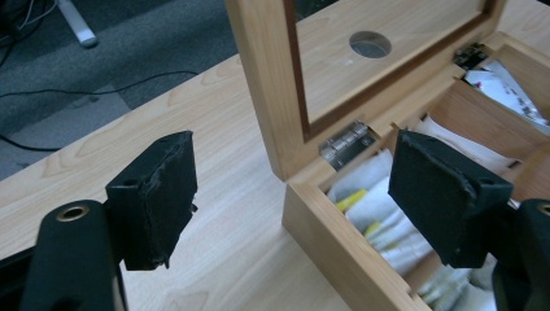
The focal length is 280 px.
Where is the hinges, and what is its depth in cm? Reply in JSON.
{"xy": [344, 140], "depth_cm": 17.2}
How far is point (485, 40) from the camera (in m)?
0.22
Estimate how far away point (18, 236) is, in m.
0.21
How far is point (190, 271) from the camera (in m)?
0.20
